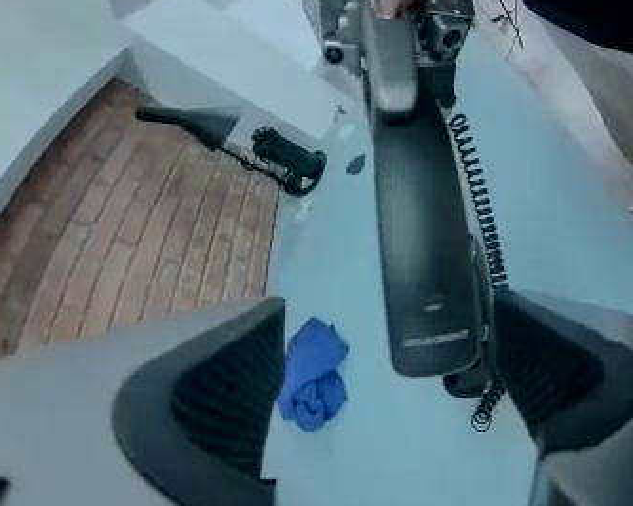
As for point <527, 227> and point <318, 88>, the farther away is point <318, 88>.
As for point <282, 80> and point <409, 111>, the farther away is point <282, 80>.
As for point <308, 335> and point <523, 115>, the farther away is point <308, 335>.
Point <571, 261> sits 23.8 cm from the camera.
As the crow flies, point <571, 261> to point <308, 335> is 48.2 cm.
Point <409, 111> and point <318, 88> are 116.5 cm apart.
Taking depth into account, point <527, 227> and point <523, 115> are 17.4 cm apart.
